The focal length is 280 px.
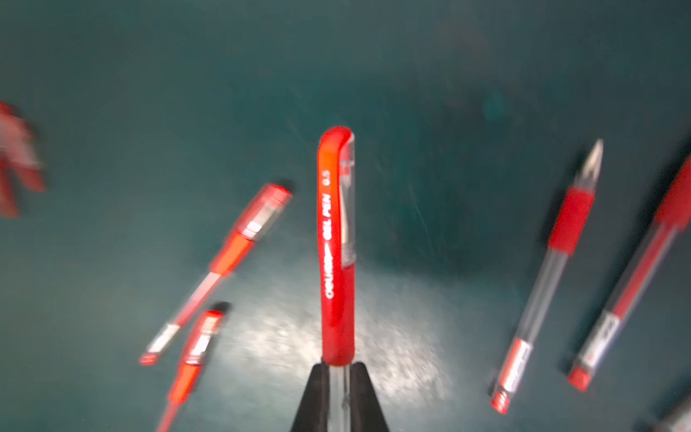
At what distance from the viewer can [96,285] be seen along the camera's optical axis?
0.199 meters

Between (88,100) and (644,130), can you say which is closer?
(644,130)

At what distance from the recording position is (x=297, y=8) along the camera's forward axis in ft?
0.558

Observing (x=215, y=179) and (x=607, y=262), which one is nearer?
(x=607, y=262)

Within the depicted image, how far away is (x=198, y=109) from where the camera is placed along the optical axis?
182mm

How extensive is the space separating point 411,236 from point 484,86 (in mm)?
84

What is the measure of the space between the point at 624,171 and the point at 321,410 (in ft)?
0.578

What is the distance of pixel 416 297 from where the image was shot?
6.41 inches

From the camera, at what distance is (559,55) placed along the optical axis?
0.489ft

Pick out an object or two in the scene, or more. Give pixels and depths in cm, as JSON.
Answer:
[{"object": "pen", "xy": [338, 324], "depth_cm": 8.8}, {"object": "green mat", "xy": [443, 66], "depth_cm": 15.8}]

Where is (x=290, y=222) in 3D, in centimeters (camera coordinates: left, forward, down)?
(3.4, 17.4, 0.4)

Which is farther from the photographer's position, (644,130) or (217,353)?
(217,353)

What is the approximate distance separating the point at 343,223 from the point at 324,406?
0.046 metres

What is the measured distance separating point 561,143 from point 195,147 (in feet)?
0.701

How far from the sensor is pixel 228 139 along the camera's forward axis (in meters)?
0.179

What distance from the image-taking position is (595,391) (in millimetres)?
149

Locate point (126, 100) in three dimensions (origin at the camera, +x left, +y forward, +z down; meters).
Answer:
(0.153, 0.190, -0.075)

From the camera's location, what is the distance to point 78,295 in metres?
0.202
